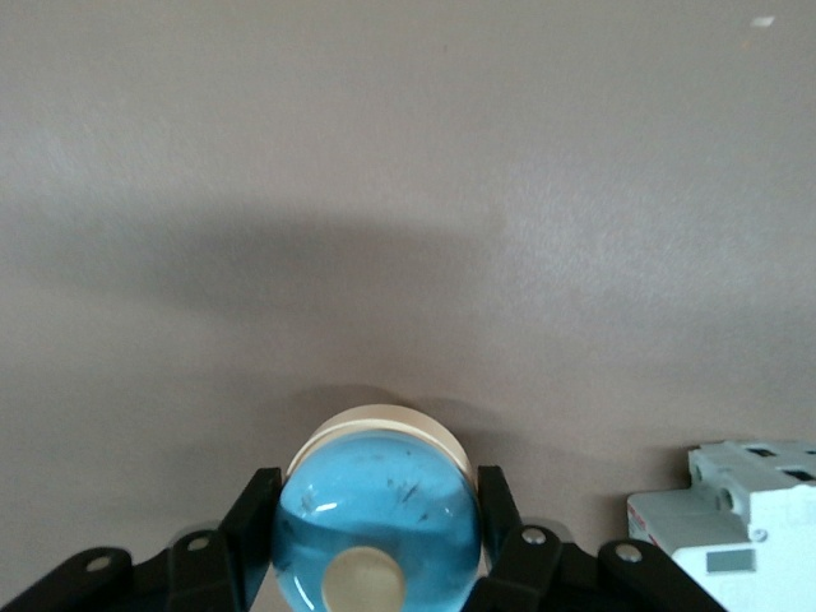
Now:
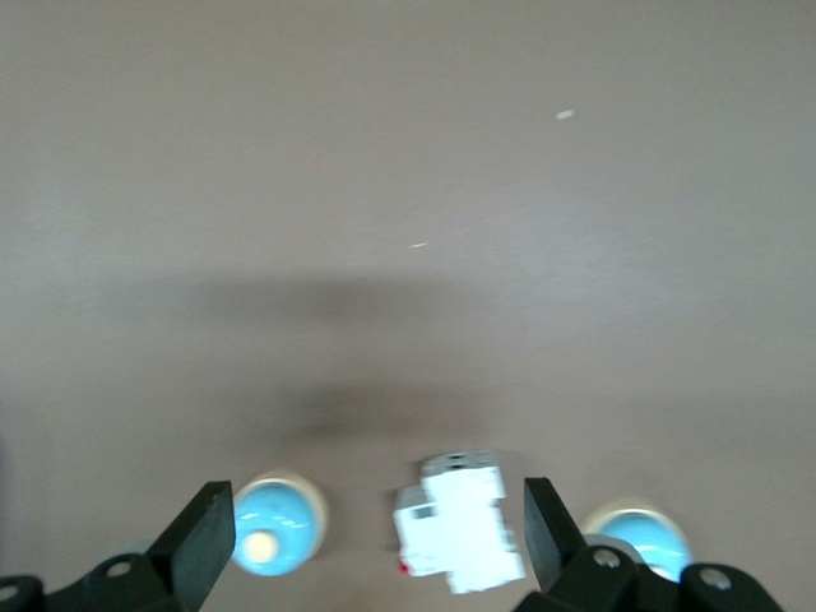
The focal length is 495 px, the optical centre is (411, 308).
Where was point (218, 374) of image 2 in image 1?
[307, 230]
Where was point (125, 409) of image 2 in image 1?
[109, 277]
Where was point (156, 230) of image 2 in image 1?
out of view
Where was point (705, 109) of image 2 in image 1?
out of view
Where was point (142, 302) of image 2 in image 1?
[168, 63]
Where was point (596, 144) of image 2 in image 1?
out of view
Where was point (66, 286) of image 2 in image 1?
[7, 2]
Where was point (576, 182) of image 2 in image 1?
out of view
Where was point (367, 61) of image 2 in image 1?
out of view
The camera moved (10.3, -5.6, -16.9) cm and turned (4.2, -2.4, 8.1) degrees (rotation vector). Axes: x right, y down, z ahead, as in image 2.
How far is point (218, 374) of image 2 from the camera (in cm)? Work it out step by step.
In image 1: (307, 230)
Lens distortion: small
Corrected for the turn = (307, 230) rotated by (-4.2, 2.4, -8.1) degrees = (322, 281)
Parallax in x = 322 - 218 = 104 px
Pixels from centre = 322 - 411 = -89 px
Depth = (focal length * move right - pixels from centre * move ahead) / parallax = (495 * 10.3 - (-89) * (-16.9)) / 104 = (5098.5 - 1504.1) / 104 = 3594.4 / 104 = 34.6 cm
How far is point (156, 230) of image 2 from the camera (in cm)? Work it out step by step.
In image 1: out of view, so can't triangulate
Estimated depth: about 34.3 cm
